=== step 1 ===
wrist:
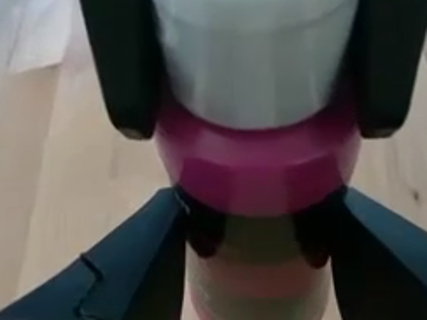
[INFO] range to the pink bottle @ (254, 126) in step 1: 7 centimeters
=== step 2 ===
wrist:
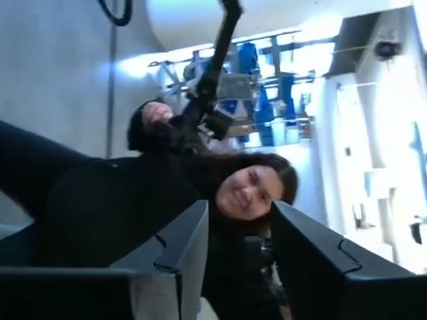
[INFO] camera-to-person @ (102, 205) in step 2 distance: 63 centimeters
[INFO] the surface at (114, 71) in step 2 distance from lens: 242 centimeters
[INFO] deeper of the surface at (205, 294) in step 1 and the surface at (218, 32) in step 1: the surface at (205, 294) in step 1
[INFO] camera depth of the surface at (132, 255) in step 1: 8 centimeters
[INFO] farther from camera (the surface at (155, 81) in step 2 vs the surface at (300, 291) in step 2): the surface at (155, 81) in step 2
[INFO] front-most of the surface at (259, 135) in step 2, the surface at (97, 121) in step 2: the surface at (97, 121) in step 2
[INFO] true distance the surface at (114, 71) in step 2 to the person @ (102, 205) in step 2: 207 centimeters
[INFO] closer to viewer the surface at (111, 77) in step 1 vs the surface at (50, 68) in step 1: the surface at (111, 77) in step 1
